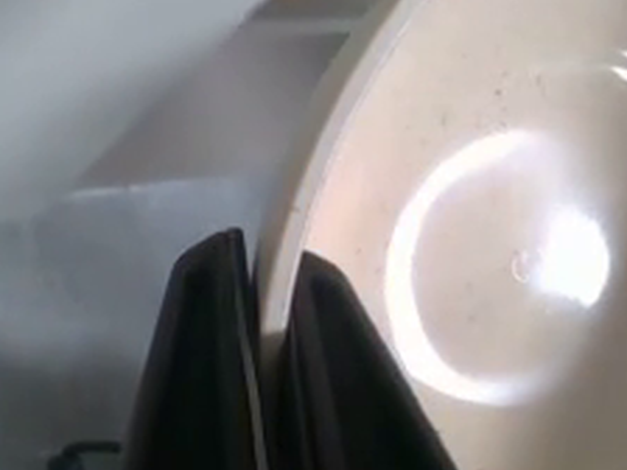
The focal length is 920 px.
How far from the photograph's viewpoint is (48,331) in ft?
2.435

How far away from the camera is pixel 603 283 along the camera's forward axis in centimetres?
17.7

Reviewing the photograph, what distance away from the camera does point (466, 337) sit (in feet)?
0.555

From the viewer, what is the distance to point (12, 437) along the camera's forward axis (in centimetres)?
71.8

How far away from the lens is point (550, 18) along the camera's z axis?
15.1 cm

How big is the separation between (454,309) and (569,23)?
5.1 cm

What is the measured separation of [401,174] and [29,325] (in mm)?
638

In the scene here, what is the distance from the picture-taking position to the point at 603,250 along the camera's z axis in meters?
0.176

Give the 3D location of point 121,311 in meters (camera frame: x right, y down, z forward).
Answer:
(-0.167, 0.067, 0.779)

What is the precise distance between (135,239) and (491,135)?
0.656 metres

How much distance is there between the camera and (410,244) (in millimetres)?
161

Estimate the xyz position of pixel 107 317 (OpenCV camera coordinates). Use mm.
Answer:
(-178, 71, 772)

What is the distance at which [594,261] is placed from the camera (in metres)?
0.176

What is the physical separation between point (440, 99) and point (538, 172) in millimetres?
29

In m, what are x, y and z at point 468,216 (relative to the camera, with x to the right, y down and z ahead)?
(0.026, -0.003, 0.165)

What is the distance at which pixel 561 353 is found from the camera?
0.177 meters
